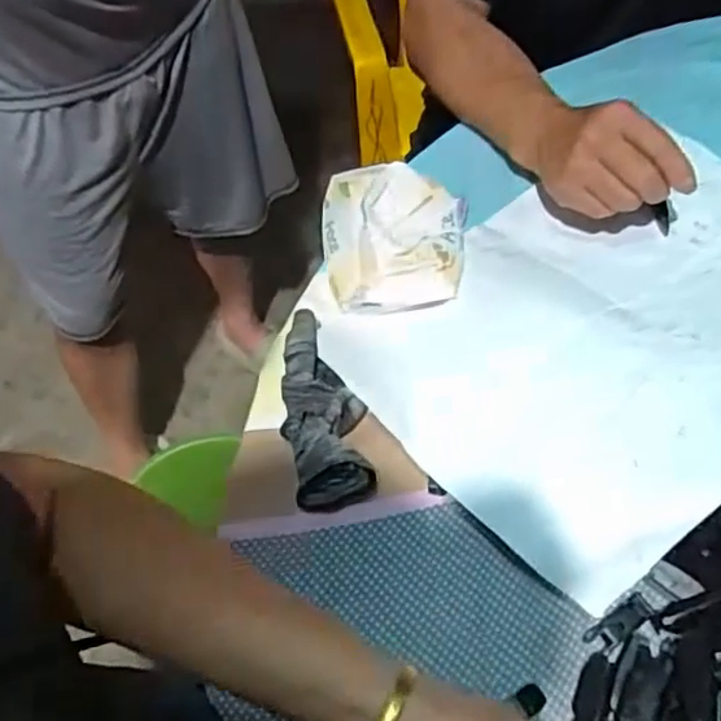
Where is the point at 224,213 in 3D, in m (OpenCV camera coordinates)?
(-0.207, -0.225, 1.127)

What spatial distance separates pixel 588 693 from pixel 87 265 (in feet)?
2.610

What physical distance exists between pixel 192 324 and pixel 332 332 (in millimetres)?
925

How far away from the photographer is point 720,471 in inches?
18.28

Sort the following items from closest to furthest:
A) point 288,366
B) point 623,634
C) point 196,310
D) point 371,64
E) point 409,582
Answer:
point 623,634, point 409,582, point 288,366, point 371,64, point 196,310

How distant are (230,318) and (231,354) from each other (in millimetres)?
82

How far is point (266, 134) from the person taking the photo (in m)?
1.042

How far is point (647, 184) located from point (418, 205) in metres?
0.187

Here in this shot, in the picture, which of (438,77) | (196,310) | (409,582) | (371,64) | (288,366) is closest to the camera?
(409,582)

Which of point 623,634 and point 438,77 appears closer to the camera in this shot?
point 623,634

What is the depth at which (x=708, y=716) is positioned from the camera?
1.429ft

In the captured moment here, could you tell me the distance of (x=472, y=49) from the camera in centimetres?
73.5

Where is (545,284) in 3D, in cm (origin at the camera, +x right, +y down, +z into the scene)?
(14.9, -6.1, 59.6)

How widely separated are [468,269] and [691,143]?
0.260m

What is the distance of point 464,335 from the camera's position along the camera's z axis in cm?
57.5

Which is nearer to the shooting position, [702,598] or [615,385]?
[702,598]

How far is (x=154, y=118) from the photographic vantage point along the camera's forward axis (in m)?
0.875

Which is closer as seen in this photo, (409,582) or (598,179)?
(409,582)

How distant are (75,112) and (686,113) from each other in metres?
0.650

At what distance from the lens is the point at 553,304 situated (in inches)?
22.86

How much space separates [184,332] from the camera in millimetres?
1469

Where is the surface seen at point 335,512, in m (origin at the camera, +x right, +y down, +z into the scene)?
(-0.018, 0.109, 0.527)

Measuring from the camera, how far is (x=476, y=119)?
28.83 inches
